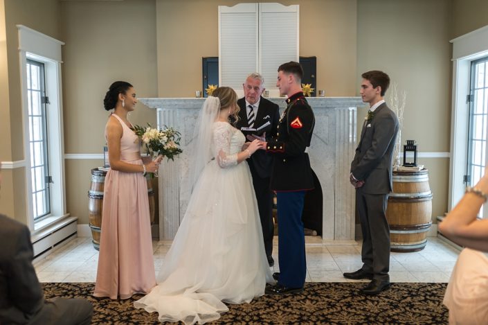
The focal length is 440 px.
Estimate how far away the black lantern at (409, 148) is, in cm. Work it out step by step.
Edges: (409, 139), (409, 167)
True size ≈ 31.4 cm
Size in pixels = 167 - 139 = 28 px
Distance = focal length · true size / size in pixels = 440 · 31.4 / 28 = 493.4 cm
